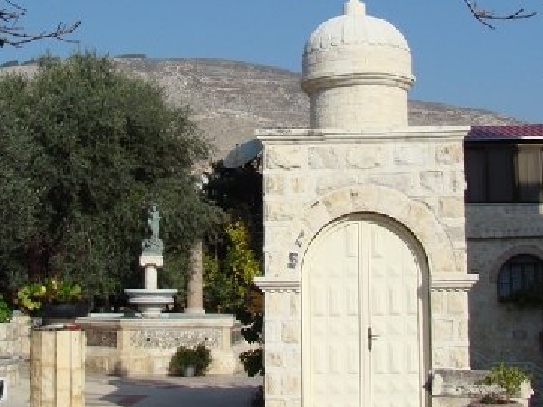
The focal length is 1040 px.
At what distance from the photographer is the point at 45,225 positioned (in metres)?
24.8

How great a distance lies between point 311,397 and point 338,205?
1793 mm

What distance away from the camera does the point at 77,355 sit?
8.85m

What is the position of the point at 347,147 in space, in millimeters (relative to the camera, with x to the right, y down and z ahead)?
(732, -540, 9957)

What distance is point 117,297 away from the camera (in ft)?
90.6

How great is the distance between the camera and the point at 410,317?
979cm

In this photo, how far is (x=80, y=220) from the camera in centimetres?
2496

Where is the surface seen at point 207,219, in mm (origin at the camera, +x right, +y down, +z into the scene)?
(-1637, 394, 26393)

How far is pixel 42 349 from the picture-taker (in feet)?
28.6

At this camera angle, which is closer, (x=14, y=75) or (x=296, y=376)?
(x=296, y=376)

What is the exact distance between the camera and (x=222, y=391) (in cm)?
1721

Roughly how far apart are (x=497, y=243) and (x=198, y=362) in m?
9.01

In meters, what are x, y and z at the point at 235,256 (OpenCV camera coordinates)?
(-1.05, 1.54, 30.40)

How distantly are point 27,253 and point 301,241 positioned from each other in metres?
16.3

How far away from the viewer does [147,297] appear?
21.5 metres

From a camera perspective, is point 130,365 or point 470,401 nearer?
point 470,401

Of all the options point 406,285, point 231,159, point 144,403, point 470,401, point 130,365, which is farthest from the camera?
point 231,159

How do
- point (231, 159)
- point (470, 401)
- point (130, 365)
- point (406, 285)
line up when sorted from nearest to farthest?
point (470, 401)
point (406, 285)
point (130, 365)
point (231, 159)

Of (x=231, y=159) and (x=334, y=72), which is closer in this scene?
(x=334, y=72)

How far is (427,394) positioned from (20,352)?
38.6 feet

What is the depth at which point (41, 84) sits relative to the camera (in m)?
26.8

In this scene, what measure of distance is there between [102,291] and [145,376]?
5.02 metres

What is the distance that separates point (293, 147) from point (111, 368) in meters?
11.6
